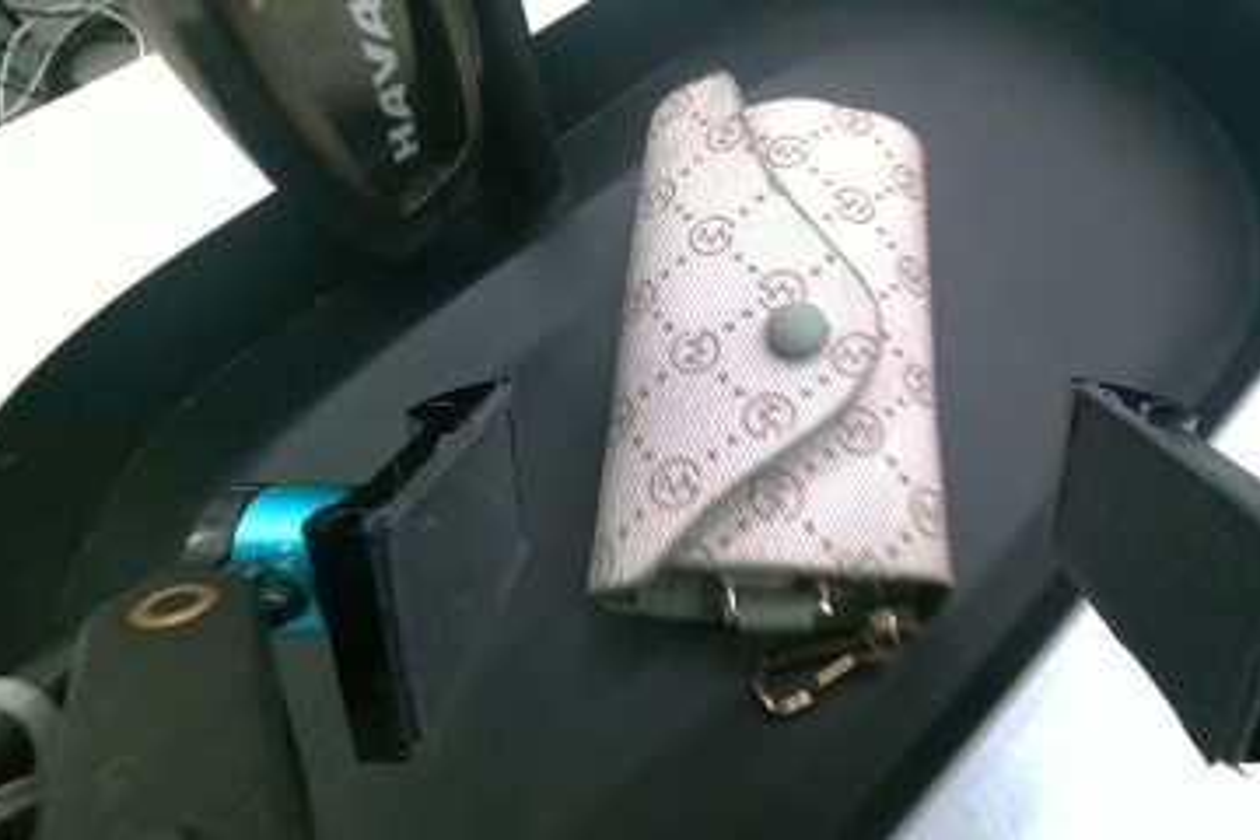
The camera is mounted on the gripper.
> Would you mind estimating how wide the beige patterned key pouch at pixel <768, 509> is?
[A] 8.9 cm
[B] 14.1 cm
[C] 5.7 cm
[C]
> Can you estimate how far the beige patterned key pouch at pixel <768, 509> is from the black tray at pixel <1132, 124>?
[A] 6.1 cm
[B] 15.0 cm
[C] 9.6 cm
[B]
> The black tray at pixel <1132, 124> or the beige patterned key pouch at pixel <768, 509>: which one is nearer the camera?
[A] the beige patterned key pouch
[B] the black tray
[A]
